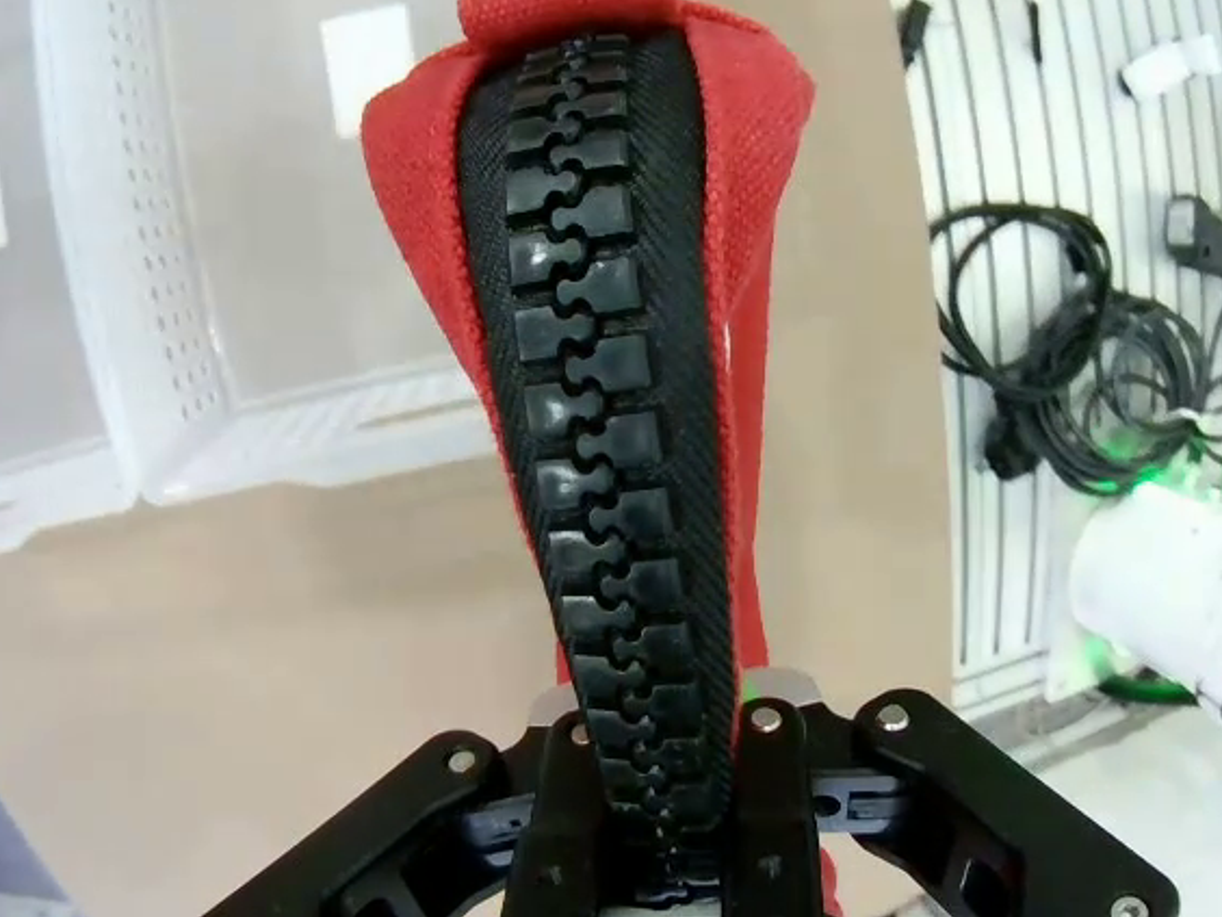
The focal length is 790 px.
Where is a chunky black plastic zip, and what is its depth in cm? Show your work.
Location: (609, 571)
Edge pixels: (542, 448), (662, 433)
Apparent size = sqrt((662 - 542)^2 + (448 - 433)^2) = 121 px
Actual size ≈ 1.1 cm
Depth = focal length * actual size / apparent size = 790 * 1.1 / 121 = 7.2 cm
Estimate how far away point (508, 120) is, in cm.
8.5
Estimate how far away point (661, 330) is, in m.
0.072
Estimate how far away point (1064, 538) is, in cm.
52.4
